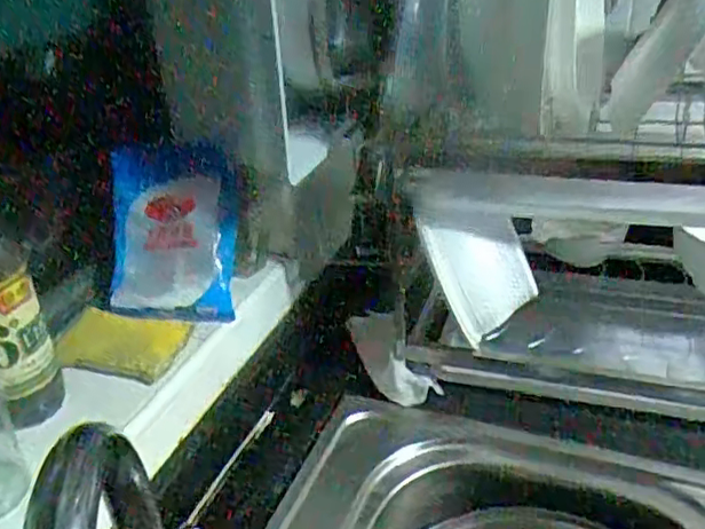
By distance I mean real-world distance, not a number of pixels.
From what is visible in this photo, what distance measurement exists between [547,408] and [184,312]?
0.388 m

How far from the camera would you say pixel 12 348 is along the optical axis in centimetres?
54.3

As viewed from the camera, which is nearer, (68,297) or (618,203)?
(618,203)

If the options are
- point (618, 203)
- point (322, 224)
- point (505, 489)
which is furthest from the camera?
point (322, 224)

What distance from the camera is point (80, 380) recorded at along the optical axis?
630mm

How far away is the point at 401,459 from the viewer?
696 millimetres

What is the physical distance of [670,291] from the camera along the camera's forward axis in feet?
2.592

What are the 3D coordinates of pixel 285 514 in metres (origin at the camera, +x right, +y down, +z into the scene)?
(-0.069, 0.258, 0.726)

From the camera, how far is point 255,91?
0.635 metres

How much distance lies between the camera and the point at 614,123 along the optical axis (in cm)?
67.3

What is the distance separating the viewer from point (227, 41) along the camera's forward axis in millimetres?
608

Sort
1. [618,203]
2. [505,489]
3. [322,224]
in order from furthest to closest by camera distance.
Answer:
[322,224] → [505,489] → [618,203]

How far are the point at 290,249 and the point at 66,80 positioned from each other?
0.290m

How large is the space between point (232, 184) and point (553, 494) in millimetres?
443

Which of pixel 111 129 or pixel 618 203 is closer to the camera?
pixel 618 203

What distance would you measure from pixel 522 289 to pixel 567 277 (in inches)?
5.87

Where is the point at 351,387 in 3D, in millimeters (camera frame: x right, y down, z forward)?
(-1, 133, 762)

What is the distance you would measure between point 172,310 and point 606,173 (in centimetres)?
42.8

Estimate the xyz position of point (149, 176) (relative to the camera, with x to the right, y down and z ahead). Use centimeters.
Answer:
(-21.3, -9.2, 73.4)

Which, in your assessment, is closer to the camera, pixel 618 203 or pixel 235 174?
pixel 618 203

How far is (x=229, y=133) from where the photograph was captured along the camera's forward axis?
0.688m

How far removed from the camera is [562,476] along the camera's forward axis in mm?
675

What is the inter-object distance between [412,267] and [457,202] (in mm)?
89
